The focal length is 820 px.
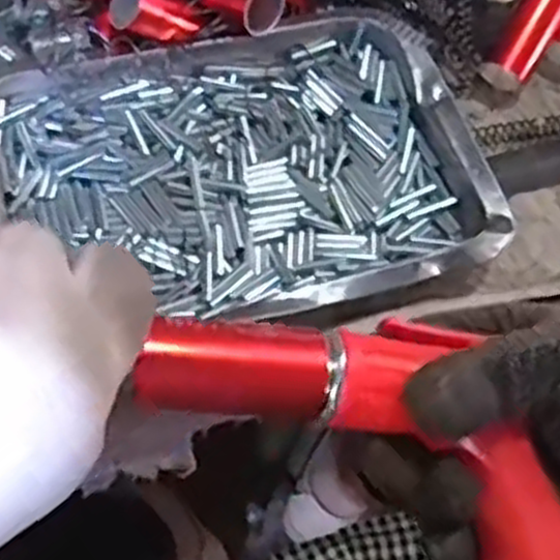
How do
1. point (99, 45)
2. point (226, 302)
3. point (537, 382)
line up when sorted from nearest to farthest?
point (537, 382)
point (226, 302)
point (99, 45)

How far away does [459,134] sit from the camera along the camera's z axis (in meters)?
0.432

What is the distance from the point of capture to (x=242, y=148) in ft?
1.447

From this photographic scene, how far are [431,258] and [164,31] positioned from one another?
0.631 feet

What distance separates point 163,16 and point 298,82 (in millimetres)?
85

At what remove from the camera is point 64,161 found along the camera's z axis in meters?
0.422

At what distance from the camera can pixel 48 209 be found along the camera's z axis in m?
0.409

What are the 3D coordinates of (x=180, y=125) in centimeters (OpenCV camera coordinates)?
(-5.4, -8.4, 43.7)

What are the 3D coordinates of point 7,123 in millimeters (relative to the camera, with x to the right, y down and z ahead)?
(-143, -82, 418)

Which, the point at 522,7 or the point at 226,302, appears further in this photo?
the point at 522,7

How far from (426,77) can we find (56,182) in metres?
0.211

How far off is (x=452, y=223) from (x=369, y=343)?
0.604ft

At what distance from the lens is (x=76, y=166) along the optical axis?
0.424m

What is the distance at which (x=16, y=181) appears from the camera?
0.410 meters

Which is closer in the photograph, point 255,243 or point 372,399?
point 372,399

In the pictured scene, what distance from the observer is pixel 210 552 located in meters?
0.862

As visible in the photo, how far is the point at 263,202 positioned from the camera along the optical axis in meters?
0.431

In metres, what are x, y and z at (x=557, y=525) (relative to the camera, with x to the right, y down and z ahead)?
(0.085, 0.075, 0.260)

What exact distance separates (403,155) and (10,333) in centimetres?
29.5

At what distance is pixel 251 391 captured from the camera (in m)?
0.255

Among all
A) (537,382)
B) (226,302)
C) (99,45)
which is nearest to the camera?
(537,382)

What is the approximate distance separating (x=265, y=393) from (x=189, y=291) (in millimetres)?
150
